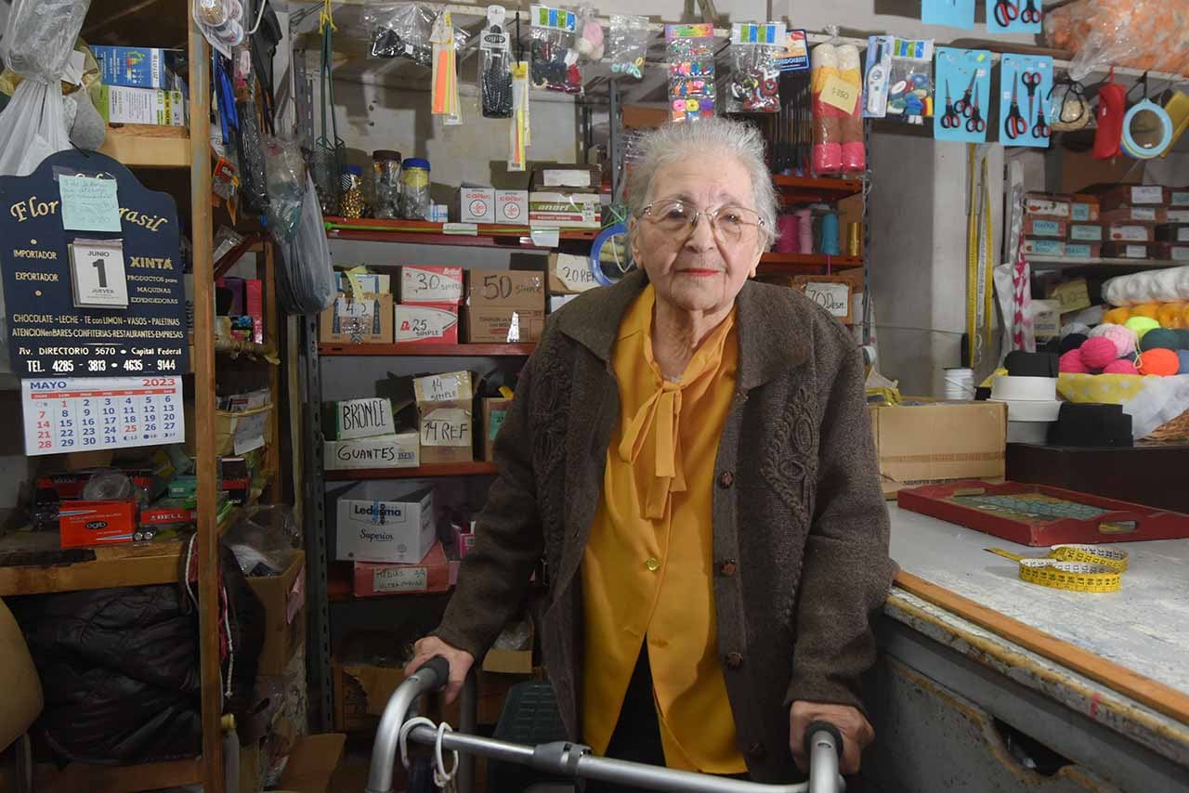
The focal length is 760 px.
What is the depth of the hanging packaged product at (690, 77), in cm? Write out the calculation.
Edge pixels: (688, 23), (693, 118)
True span ≈ 34.5 cm
Span in the image = √((693 − 688)² + (118 − 23)²) = 95 px
Distance from the camera = focal length × true span ÷ span in the image = 760 × 34.5 ÷ 95 = 276.0 cm
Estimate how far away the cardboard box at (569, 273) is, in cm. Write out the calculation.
Edge pixels: (547, 283), (599, 283)
True span ≈ 20.5 cm
Span in the image = 599 − 547 = 52 px
Distance from the camera = focal length × true span ÷ span in the image = 760 × 20.5 ÷ 52 = 299.6 cm
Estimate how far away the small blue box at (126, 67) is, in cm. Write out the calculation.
Edge pixels: (97, 64), (169, 68)
True span ≈ 16.2 cm
Span in the image = √((169 − 97)² + (68 − 64)²) = 72 px
Distance from the camera = focal length × true span ÷ span in the image = 760 × 16.2 ÷ 72 = 171.0 cm
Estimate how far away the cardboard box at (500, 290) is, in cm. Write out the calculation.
Edge pixels: (464, 289), (545, 291)
True span ≈ 31.8 cm
Span in the image = √((545 − 464)² + (291 − 289)²) = 81 px
Distance from the camera = focal length × true span ÷ span in the image = 760 × 31.8 ÷ 81 = 298.4 cm
